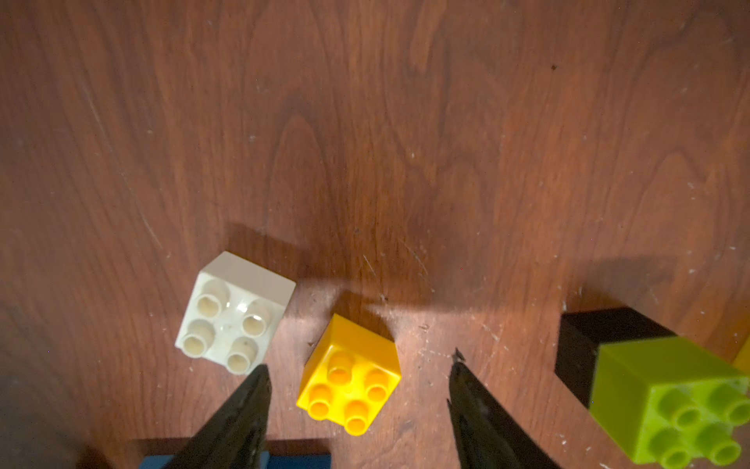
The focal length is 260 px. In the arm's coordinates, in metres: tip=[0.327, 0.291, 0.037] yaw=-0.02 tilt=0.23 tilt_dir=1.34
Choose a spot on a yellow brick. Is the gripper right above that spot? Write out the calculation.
Yellow brick: pixel (352, 377)
Where the gripper would land: (368, 367)
Gap right in the image ≈ -0.006 m
Gap up in the image ≈ -0.004 m
Image right, in the arm's axes = (cos(yaw), sin(yaw)) = (cos(-0.02), sin(-0.02)) = (1.000, -0.020)
Image up, in the arm's axes = (-sin(yaw), cos(yaw)) = (0.020, 1.000)
Move = gap right · image right + gap up · image up = -0.006 · (1.000, -0.020) + (-0.004) · (0.020, 1.000) = (-0.006, -0.004) m
Goal = tip + move = (0.327, 0.291) + (-0.006, -0.004) = (0.321, 0.287) m
Distance to move = √((-0.006)² + (-0.004)²) = 0.007 m
Lined up (within 0.02 m)? 0.007 < 0.02, so yes
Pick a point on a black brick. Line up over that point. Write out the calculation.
Black brick: pixel (588, 341)
Where the gripper would land: (368, 367)
Gap right in the image ≈ 0.090 m
Gap up in the image ≈ 0.007 m
Image right, in the arm's axes = (cos(yaw), sin(yaw)) = (cos(-0.02), sin(-0.02)) = (1.000, -0.020)
Image up, in the arm's axes = (-sin(yaw), cos(yaw)) = (0.020, 1.000)
Move = gap right · image right + gap up · image up = 0.090 · (1.000, -0.020) + 0.007 · (0.020, 1.000) = (0.090, 0.005) m
Goal = tip + move = (0.327, 0.291) + (0.090, 0.005) = (0.417, 0.296) m
Distance to move = √(0.090² + 0.005²) = 0.090 m
Lined up before the move (within 0.02 m)? 0.090 ≥ 0.02, so no
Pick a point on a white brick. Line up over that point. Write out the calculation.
White brick: pixel (235, 309)
Where the gripper would land: (368, 367)
Gap right in the image ≈ -0.047 m
Gap up in the image ≈ 0.024 m
Image right, in the arm's axes = (cos(yaw), sin(yaw)) = (cos(-0.02), sin(-0.02)) = (1.000, -0.020)
Image up, in the arm's axes = (-sin(yaw), cos(yaw)) = (0.020, 1.000)
Move = gap right · image right + gap up · image up = -0.047 · (1.000, -0.020) + 0.024 · (0.020, 1.000) = (-0.047, 0.025) m
Goal = tip + move = (0.327, 0.291) + (-0.047, 0.025) = (0.280, 0.316) m
Distance to move = √((-0.047)² + 0.025²) = 0.053 m
Lined up before the move (within 0.02 m)? 0.053 ≥ 0.02, so no
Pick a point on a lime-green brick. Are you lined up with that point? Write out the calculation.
Lime-green brick: pixel (669, 398)
Where the gripper would land: (368, 367)
Gap right in the image ≈ 0.096 m
Gap up in the image ≈ 0.004 m
Image right, in the arm's axes = (cos(yaw), sin(yaw)) = (cos(-0.02), sin(-0.02)) = (1.000, -0.020)
Image up, in the arm's axes = (-sin(yaw), cos(yaw)) = (0.020, 1.000)
Move = gap right · image right + gap up · image up = 0.096 · (1.000, -0.020) + 0.004 · (0.020, 1.000) = (0.096, 0.002) m
Goal = tip + move = (0.327, 0.291) + (0.096, 0.002) = (0.423, 0.293) m
Distance to move = √(0.096² + 0.002²) = 0.096 m
Lined up (within 0.02 m)? 0.096 ≥ 0.02, so no
